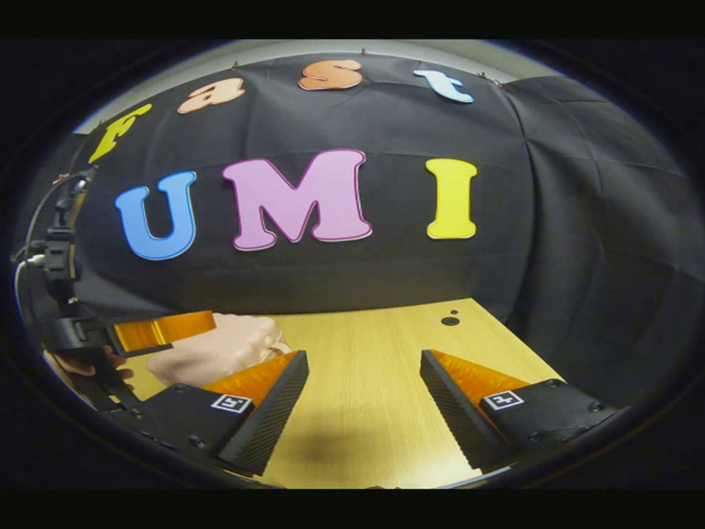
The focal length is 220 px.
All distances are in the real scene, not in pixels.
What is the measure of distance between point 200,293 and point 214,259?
0.17 metres

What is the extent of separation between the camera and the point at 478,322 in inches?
22.43

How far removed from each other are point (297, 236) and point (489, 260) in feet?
2.10

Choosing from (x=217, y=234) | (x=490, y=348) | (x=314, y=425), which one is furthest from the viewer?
(x=217, y=234)

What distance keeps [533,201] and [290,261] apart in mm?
924

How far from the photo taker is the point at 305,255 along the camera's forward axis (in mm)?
616

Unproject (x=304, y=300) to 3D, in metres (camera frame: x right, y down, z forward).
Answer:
(-0.149, 0.126, 0.672)

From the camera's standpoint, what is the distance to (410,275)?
0.67m

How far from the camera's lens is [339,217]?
582 millimetres

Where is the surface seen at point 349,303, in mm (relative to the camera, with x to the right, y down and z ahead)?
(-8, 139, 691)

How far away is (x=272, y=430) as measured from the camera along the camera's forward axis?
6.4cm

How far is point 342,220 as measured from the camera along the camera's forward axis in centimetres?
58.5

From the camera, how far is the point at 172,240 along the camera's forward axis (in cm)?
53.3

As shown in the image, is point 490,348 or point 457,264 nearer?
point 490,348

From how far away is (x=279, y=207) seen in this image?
1.815 feet

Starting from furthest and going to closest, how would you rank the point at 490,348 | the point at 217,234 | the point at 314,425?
the point at 217,234 → the point at 490,348 → the point at 314,425

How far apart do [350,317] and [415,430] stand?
0.46 meters

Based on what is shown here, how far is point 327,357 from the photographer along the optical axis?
499mm

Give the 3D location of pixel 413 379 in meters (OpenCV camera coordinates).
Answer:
(0.127, 0.271, 0.395)

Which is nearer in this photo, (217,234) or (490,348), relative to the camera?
(490,348)

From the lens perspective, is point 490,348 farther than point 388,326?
No

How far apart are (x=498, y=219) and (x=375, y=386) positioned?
691mm

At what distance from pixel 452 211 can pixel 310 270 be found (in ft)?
1.53
